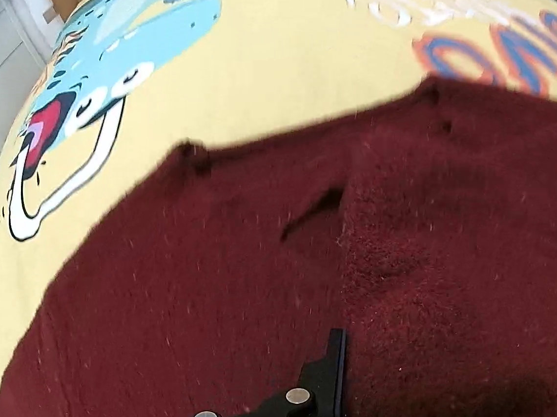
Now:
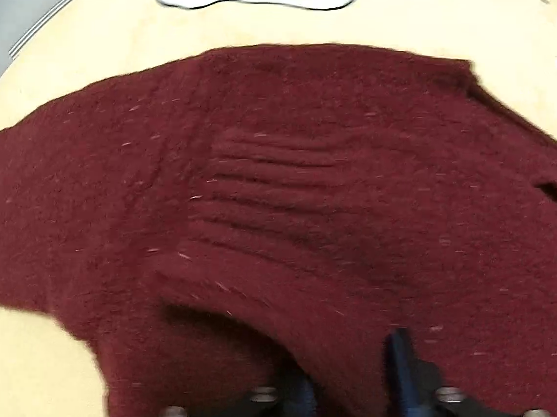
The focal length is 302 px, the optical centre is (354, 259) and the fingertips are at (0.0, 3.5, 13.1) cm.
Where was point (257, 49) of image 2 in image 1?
[63, 272]
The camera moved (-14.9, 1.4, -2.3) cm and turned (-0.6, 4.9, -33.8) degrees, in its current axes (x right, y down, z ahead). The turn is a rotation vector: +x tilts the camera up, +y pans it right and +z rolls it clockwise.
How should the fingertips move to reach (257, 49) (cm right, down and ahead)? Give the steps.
Same point in image 1: (63, 272)
Lens distortion: too large to triangulate
Depth by eye ≈ 14.9 cm
Right of the camera ≈ -6.1 cm
Down from the camera ≈ -13.2 cm
From the fingertips = (right, down, depth) - fingertips = (-6.1, -13.2, 14.9) - (0.0, 3.5, 13.1) = (-6.1, -16.7, 1.8) cm
If I closed now, would that point be between the fingertips? no
